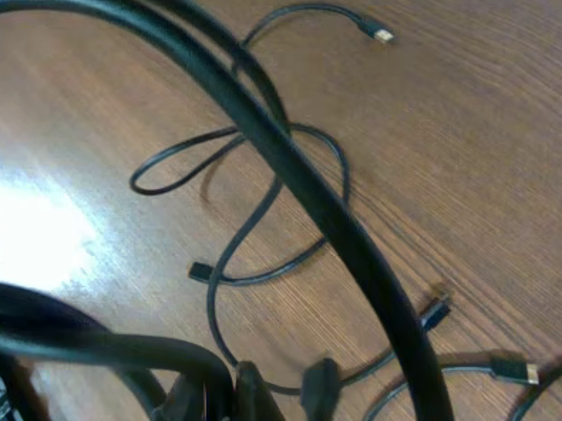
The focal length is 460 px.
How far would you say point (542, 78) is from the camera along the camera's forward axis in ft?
1.276

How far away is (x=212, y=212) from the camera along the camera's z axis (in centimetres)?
42.7

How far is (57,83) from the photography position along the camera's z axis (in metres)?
0.540

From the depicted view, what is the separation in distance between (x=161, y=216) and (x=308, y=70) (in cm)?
19.9

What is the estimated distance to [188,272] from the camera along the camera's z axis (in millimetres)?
411

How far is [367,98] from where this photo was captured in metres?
0.423

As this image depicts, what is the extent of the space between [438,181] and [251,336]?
0.196 meters

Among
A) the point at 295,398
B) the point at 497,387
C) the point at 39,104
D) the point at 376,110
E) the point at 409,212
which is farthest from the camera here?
the point at 39,104

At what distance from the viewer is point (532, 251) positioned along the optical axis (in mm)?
350

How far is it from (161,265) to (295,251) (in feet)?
0.419

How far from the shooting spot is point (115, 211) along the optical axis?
45.6cm

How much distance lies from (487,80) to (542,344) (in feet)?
0.688

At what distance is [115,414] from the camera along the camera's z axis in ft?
1.276

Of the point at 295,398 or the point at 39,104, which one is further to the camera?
the point at 39,104

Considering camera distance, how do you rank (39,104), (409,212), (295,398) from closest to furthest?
(295,398)
(409,212)
(39,104)

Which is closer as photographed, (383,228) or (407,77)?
(383,228)

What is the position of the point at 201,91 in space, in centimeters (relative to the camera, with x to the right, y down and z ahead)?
(-8.3, -12.3, 47.4)

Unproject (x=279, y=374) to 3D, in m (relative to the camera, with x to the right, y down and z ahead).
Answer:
(-0.002, 0.130, 0.365)

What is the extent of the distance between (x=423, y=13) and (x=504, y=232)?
0.700ft

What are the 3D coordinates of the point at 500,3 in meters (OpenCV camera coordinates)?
(0.186, -0.178, 0.420)

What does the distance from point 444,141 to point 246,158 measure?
0.170 meters

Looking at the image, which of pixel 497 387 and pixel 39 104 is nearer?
pixel 497 387

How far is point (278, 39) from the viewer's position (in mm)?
470
